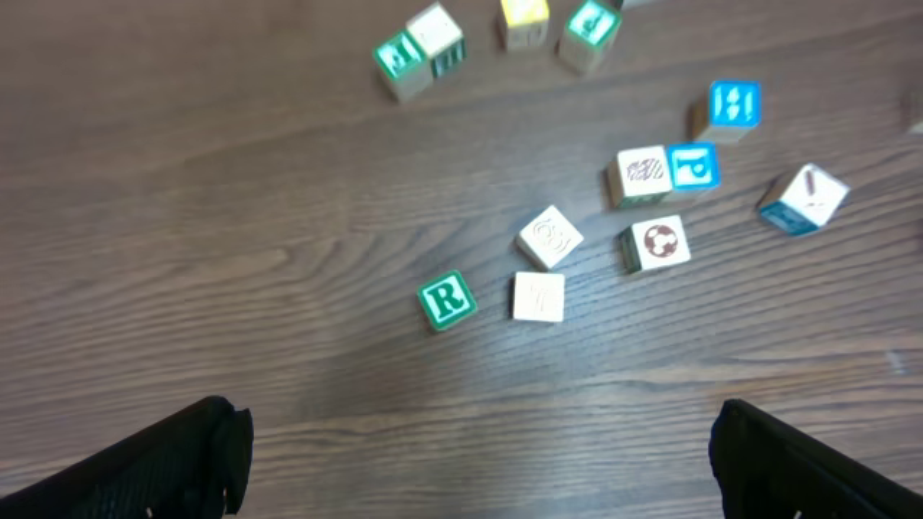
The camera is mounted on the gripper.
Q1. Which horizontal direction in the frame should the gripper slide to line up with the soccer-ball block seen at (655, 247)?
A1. right

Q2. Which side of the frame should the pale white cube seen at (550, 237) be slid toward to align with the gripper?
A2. left

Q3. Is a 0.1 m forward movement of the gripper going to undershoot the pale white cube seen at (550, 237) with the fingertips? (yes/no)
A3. yes

